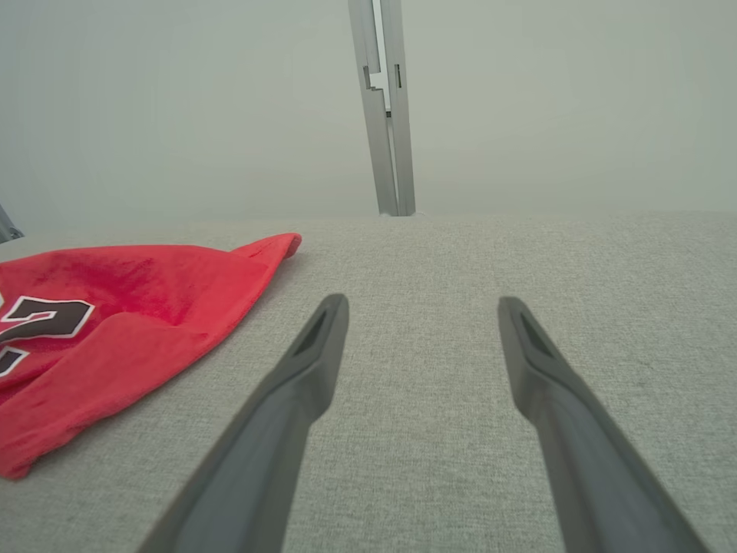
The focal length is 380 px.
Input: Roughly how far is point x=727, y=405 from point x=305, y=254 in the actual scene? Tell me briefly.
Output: The Euclidean distance from point x=727, y=405 to point x=305, y=254 measures 32.8 cm.
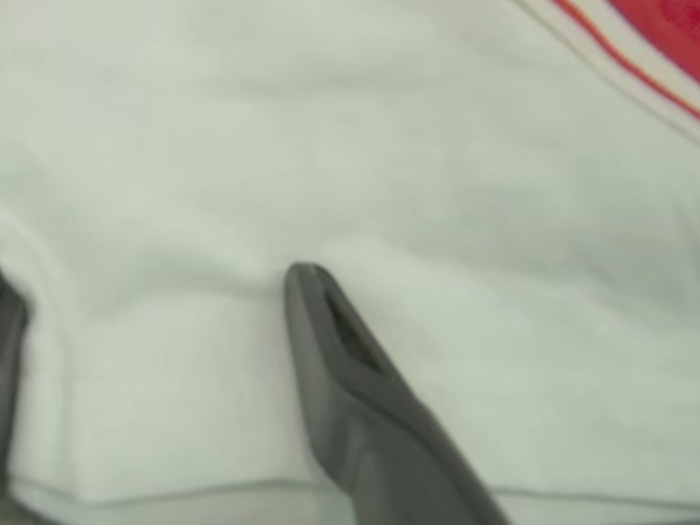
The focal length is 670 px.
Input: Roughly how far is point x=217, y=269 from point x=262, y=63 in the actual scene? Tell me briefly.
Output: The Euclidean distance from point x=217, y=269 to point x=262, y=63 measures 3.6 cm.
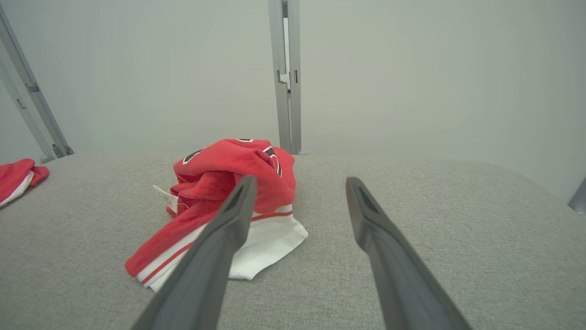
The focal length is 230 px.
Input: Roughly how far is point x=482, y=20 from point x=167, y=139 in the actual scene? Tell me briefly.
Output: The Euclidean distance from point x=482, y=20 to point x=167, y=139 measures 101.6 cm.
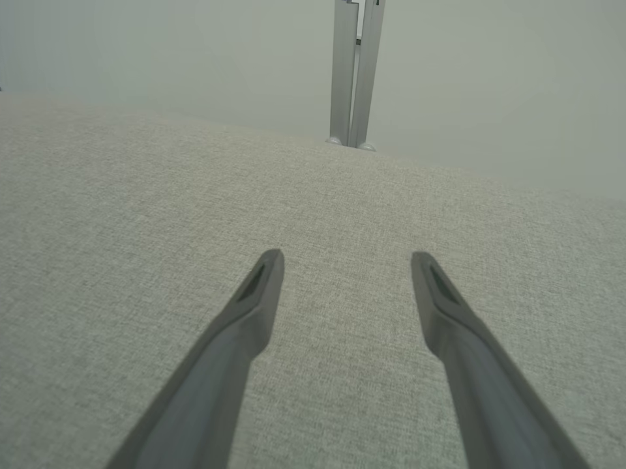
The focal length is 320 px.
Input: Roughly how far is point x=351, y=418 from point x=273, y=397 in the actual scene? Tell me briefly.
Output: The Euclidean distance from point x=351, y=418 to point x=273, y=397 measures 3.3 cm.
